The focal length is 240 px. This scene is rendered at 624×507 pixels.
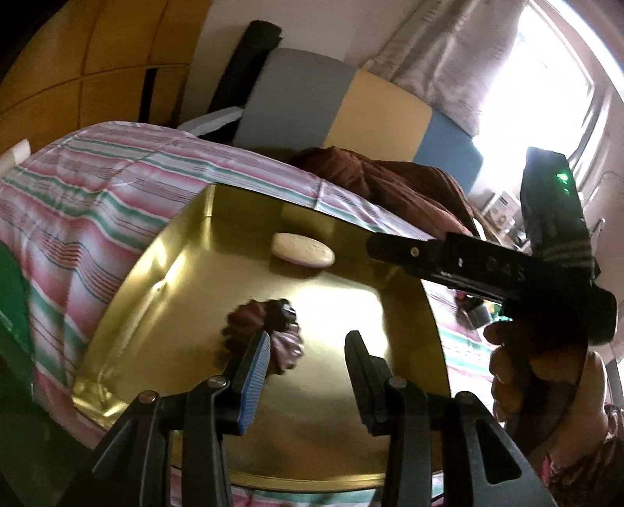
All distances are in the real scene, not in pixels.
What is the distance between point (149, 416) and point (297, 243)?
23.1 cm

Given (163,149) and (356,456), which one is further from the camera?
(163,149)

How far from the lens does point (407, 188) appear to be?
0.532m

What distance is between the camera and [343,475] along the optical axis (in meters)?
0.143

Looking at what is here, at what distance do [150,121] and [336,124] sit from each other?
87.7 cm

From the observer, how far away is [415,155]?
88.1cm

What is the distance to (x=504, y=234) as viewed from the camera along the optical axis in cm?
115.6

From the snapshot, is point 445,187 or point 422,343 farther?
point 445,187

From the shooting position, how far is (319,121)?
0.838 meters

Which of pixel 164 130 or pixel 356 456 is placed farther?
pixel 164 130

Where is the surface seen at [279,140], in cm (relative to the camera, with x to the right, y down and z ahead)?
(-11.5, -54.9, 89.0)

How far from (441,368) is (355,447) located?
4.19 inches

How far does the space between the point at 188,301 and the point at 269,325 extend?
4.13 inches

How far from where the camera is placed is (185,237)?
0.235 metres

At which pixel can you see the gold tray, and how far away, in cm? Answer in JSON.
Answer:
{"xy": [187, 250], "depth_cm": 24.4}

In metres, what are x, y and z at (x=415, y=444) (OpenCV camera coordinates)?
(0.029, 0.046, 0.048)

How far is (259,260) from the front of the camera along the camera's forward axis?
27.1cm

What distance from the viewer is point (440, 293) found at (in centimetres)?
37.3
